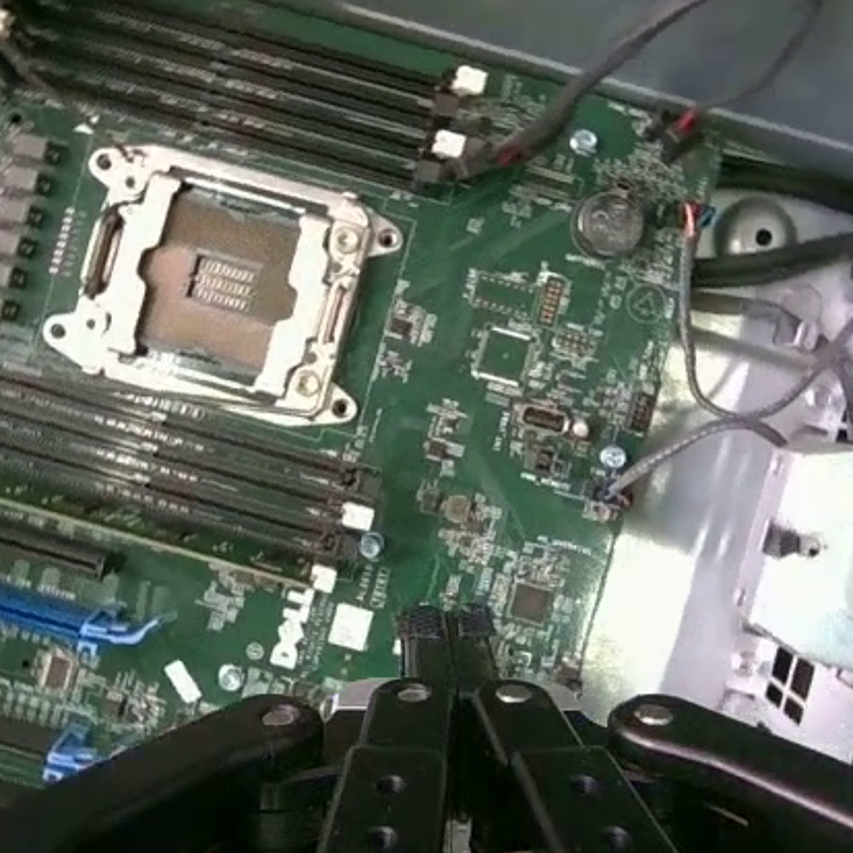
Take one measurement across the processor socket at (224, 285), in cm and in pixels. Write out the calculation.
Real size ≈ 8.5 cm
Endpoints: (89, 250), (349, 318)
Size in the image = √((349 - 89)² + (318 - 250)²) = 269 px
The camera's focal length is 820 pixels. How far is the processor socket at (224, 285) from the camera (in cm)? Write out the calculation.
Distance = focal length × real size / size in the image = 820 × 8.5 / 269 = 25.9 cm
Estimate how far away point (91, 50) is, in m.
0.259
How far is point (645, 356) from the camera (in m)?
0.261
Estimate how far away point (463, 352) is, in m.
0.261
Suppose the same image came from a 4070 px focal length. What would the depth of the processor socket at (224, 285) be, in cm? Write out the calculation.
Distance = focal length × real size / size in the image = 4070 × 8.5 / 269 = 128.6 cm
